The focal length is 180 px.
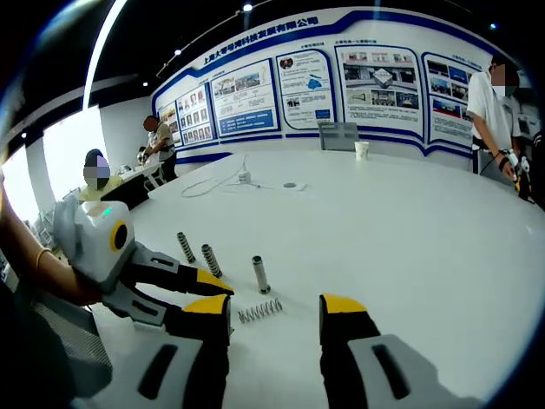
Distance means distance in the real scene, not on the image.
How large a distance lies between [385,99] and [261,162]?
1695 mm

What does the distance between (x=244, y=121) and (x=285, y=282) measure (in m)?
2.714

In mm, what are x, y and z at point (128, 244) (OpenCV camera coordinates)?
(-139, 37, 133)

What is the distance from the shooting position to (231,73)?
221.2 centimetres

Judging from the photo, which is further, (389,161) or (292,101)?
(292,101)

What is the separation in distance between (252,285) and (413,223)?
0.334m

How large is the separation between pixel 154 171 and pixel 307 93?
2.137m

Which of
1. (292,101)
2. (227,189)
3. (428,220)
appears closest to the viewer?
(428,220)

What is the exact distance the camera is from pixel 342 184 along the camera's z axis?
0.523 metres

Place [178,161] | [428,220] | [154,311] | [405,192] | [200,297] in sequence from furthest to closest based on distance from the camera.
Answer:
[178,161] → [405,192] → [428,220] → [200,297] → [154,311]

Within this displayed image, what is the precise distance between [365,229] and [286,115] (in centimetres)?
222.8

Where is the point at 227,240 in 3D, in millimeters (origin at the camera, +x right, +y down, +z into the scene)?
(-86, 68, 340)

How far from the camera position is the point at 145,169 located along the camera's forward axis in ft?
6.080

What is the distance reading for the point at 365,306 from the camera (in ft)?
0.571

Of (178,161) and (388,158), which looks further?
(178,161)

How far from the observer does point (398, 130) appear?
1.560 metres

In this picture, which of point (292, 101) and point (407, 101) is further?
point (292, 101)

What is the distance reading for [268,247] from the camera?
30.8 centimetres

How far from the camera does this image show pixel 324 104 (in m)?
1.872

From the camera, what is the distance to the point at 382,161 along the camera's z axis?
745 millimetres

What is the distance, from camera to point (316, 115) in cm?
198.9

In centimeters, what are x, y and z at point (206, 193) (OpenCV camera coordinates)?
(-23.1, -4.0, 60.6)

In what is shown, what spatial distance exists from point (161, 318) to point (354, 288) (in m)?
0.222
